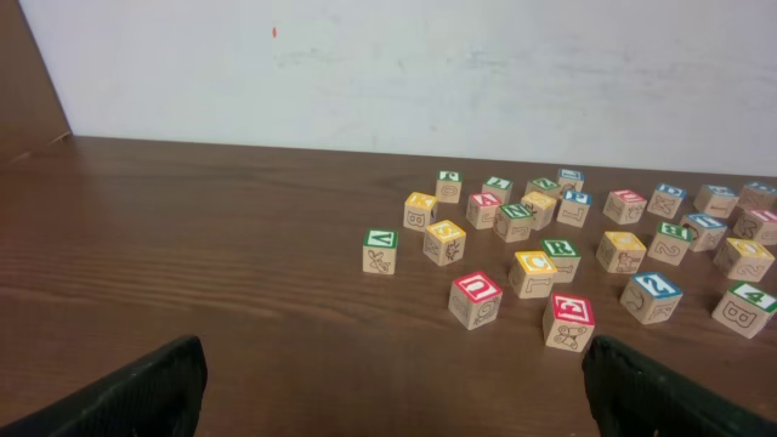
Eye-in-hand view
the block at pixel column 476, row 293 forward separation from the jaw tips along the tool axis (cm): 18.4
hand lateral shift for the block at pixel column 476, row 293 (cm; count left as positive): -6.8
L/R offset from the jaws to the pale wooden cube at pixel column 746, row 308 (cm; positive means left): -28.7
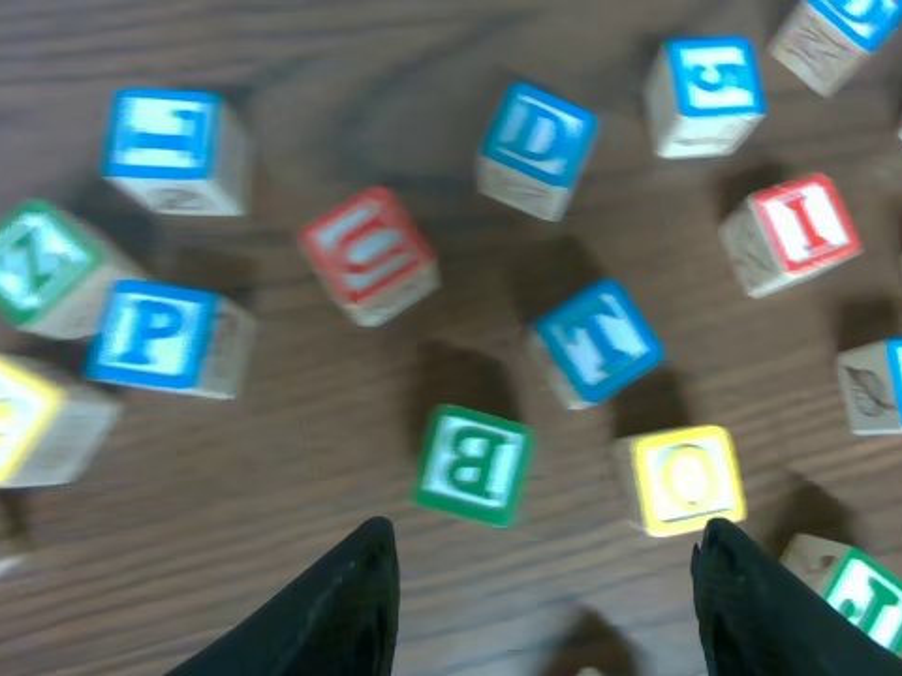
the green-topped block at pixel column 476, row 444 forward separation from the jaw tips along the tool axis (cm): 7.4
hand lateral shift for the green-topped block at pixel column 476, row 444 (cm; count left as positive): 1.8
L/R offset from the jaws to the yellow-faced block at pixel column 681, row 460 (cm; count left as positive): -4.2
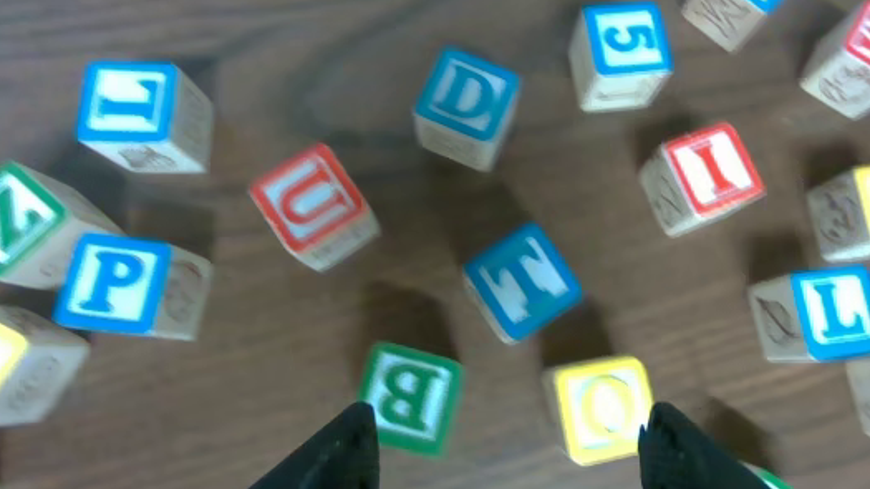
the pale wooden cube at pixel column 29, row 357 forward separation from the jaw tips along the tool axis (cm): 6.2
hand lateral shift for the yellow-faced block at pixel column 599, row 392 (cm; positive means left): -3.0
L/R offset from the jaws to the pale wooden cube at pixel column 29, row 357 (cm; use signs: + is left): 14.7
